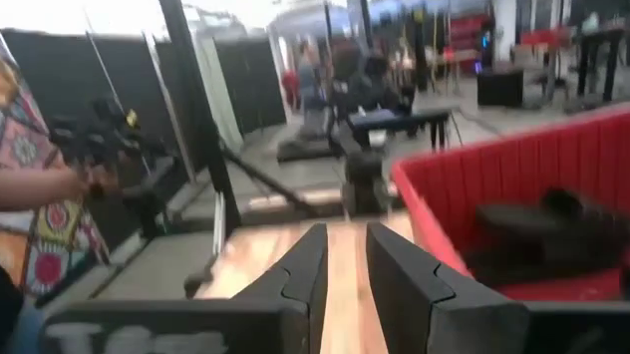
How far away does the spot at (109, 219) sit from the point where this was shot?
It's about 2.64 m away.

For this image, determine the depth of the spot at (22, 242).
Maybe 1.93 m.

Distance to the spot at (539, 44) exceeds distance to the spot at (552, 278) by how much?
3.89 m, approximately.

